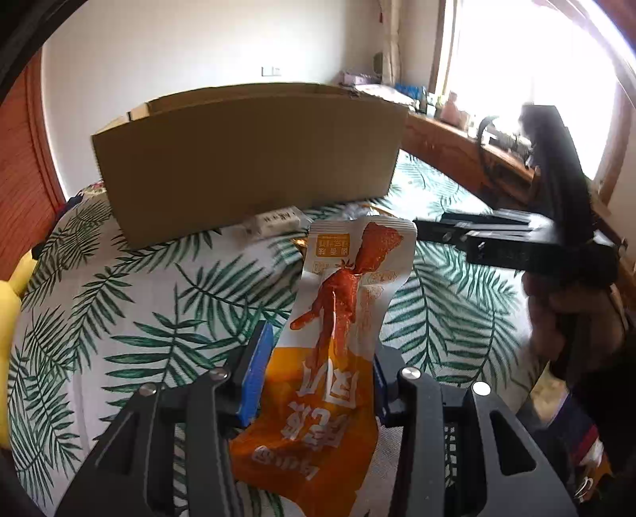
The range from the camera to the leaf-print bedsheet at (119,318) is 14.0 cm.
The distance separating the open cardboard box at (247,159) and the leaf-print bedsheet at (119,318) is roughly 16.7 cm.
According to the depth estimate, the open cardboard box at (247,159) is 18.7 cm from the camera.
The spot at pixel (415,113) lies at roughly 132.6 cm from the camera.
